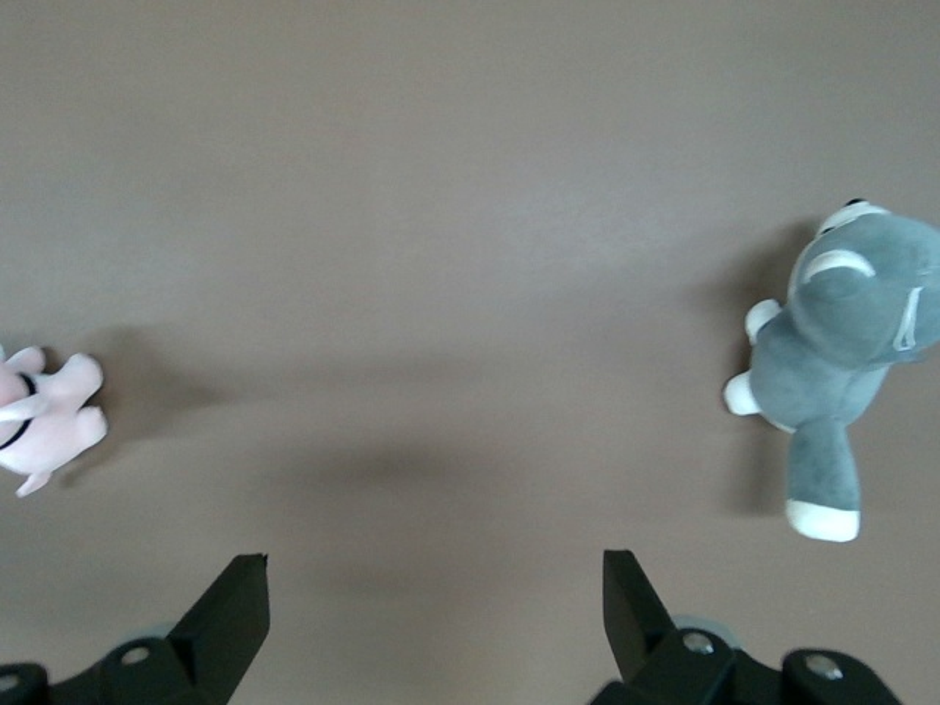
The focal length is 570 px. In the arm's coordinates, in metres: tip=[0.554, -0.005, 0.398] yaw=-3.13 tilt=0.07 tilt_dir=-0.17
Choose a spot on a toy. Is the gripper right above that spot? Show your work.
Toy: at (859, 315)
Where the gripper would land: (486, 372)
Offset right in the image ≈ 0.275 m
Offset up in the image ≈ 0.060 m
Image right, in the arm's axes = (cos(yaw), sin(yaw)) = (cos(-3.13), sin(-3.13)) = (-1.000, -0.012)
Image up, in the arm's axes = (-sin(yaw), cos(yaw)) = (0.012, -1.000)
Move = offset right × image right + offset up × image up = 0.275 × (-1.000, -0.012) + 0.060 × (0.012, -1.000) = (-0.274, -0.063) m
Goal = tip + move = (0.554, -0.005) + (-0.274, -0.063) = (0.280, -0.068) m
Length of the move = √((-0.274)² + (-0.063)²) = 0.281 m
Lined up (within 0.02 m)? 0.281 ≥ 0.02, so no
